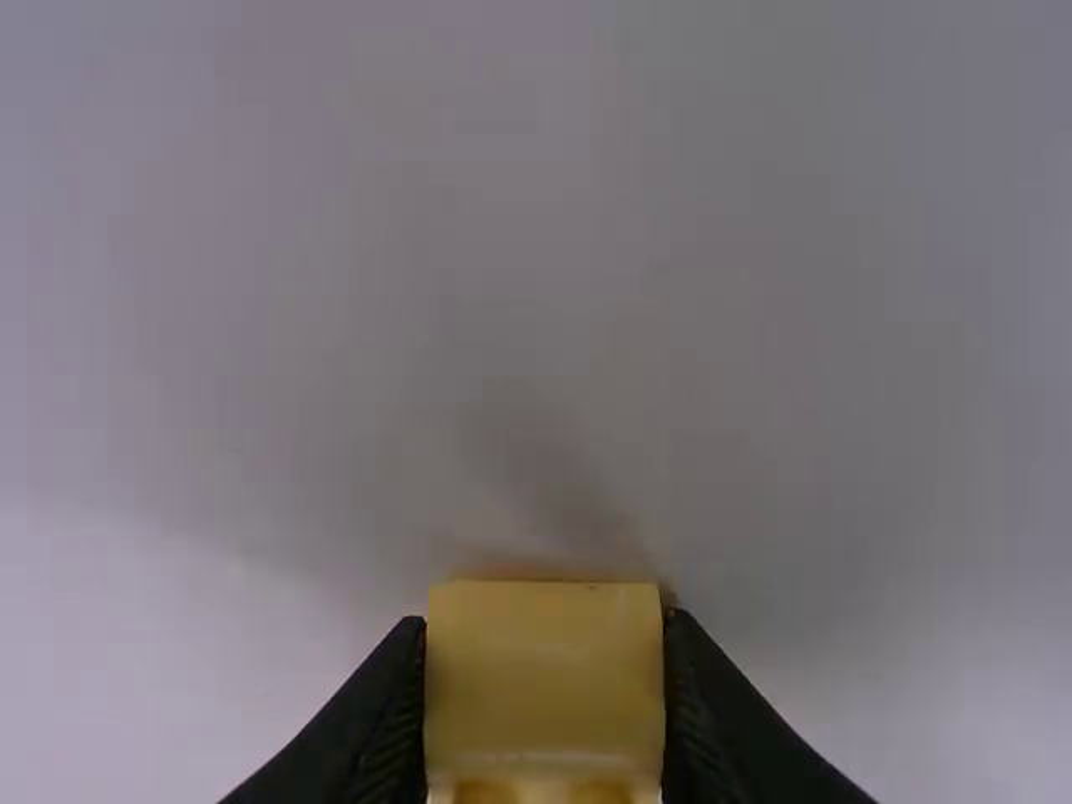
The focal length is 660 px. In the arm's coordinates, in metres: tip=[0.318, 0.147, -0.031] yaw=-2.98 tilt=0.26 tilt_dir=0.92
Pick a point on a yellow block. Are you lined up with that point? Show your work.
Yellow block: at (545, 711)
Where the gripper would land: (542, 650)
Offset right in the picture ≈ 0.003 m
Offset up in the picture ≈ 0.007 m, ignoring height (the point only appears below the landing spot because of the viewpoint)
Picture right, in the arm's axes = (cos(yaw), sin(yaw)) = (cos(-2.98), sin(-2.98)) = (-0.987, -0.161)
Picture up, in the arm's axes = (-sin(yaw), cos(yaw)) = (0.161, -0.987)
Move = offset right × picture right + offset up × picture up = 0.003 × (-0.987, -0.161) + 0.007 × (0.161, -0.987) = (-0.002, -0.007) m
Goal = tip + move = (0.318, 0.147) + (-0.002, -0.007) = (0.316, 0.140) m
Length of the move = √((-0.002)² + (-0.007)²) = 0.007 m
Lined up (within 0.02 m)? 0.007 < 0.02, so yes
